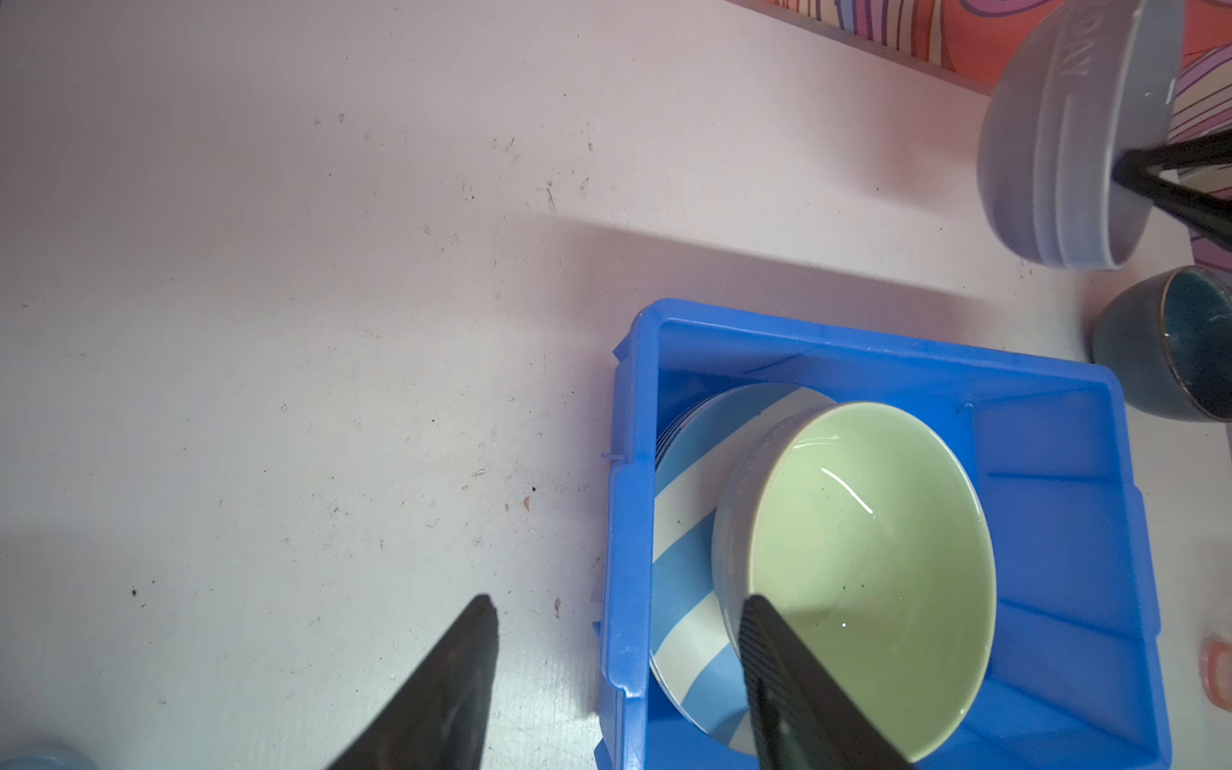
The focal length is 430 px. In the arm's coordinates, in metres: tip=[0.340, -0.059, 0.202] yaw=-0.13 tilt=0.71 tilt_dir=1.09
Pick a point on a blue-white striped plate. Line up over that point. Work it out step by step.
Blue-white striped plate: pixel (695, 664)
Where the gripper would land: (529, 525)
Gap right in the picture: about 0.087 m
Gap up in the picture: about -0.067 m
Picture right, in the arm's axes = (cos(yaw), sin(yaw)) = (cos(-0.13), sin(-0.13)) = (0.992, -0.130)
Picture up, in the arm's axes = (-sin(yaw), cos(yaw)) = (0.130, 0.992)
Move = gap right * picture right + gap up * picture up = 0.087 * (0.992, -0.130) + (-0.067) * (0.130, 0.992) = (0.078, -0.078) m
New position = tip + move = (0.340, -0.059) + (0.078, -0.078) = (0.418, -0.137) m
Distance to move = sqrt(0.078^2 + (-0.078)^2) = 0.110 m
Lined up to begin with (within 0.02 m)? 0.110 >= 0.02, so no
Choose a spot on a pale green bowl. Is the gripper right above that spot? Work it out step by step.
Pale green bowl: pixel (849, 522)
Where the gripper would land: (529, 525)
Gap right in the picture: about 0.193 m
Gap up in the picture: about 0.000 m
Picture right, in the arm's axes = (cos(yaw), sin(yaw)) = (cos(-0.13), sin(-0.13)) = (0.992, -0.130)
Picture up, in the arm's axes = (-sin(yaw), cos(yaw)) = (0.130, 0.992)
Move = gap right * picture right + gap up * picture up = 0.193 * (0.992, -0.130) + 0.000 * (0.130, 0.992) = (0.191, -0.025) m
New position = tip + move = (0.340, -0.059) + (0.191, -0.025) = (0.531, -0.084) m
Distance to move = sqrt(0.191^2 + (-0.025)^2) = 0.193 m
Lined up (within 0.02 m)? 0.193 >= 0.02, so no
